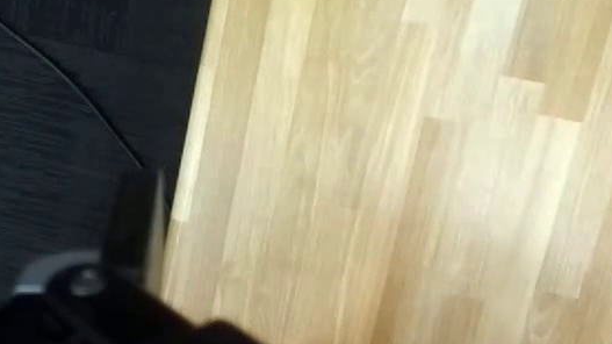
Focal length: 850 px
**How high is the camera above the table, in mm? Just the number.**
535

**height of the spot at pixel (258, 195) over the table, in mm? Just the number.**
0

